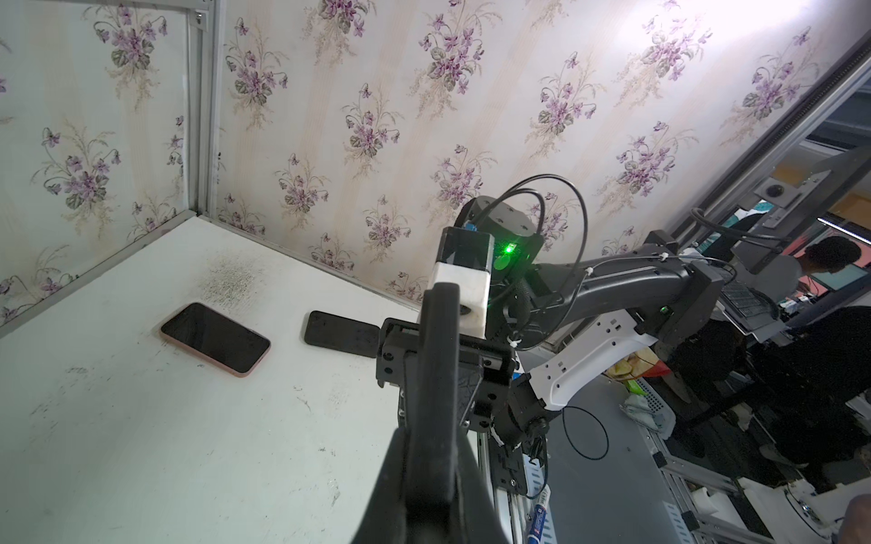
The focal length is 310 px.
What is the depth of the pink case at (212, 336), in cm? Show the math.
Real size ≈ 15.2 cm
Opposite edges: (172, 316), (260, 361)
Apparent size = √((260 − 172)² + (361 − 316)²) = 99 px
Distance = focal length × real size ÷ apparent size = 310 × 15.2 ÷ 99 = 47.6 cm
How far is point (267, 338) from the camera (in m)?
0.54
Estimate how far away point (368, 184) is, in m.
0.71
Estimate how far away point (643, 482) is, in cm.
69.6
